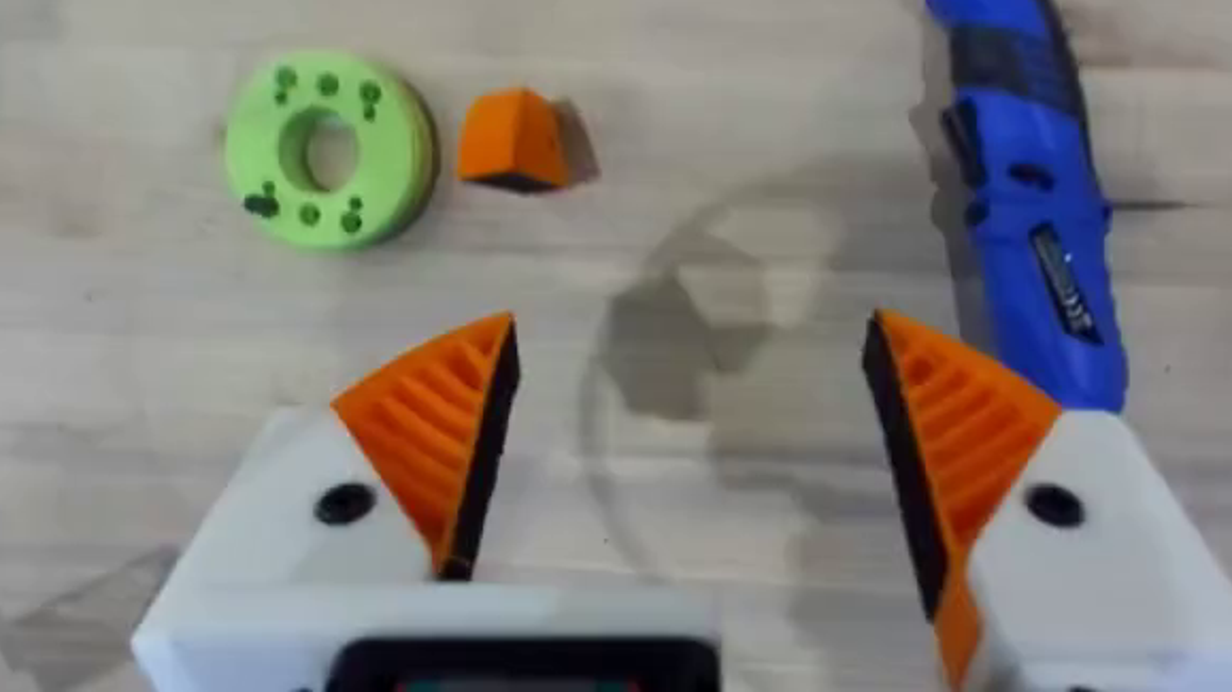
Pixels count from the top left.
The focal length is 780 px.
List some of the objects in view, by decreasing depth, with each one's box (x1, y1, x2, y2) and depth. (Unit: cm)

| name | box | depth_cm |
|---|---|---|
| green ring | [226, 51, 434, 249] | 33.9 |
| orange plastic block | [457, 87, 570, 192] | 27.1 |

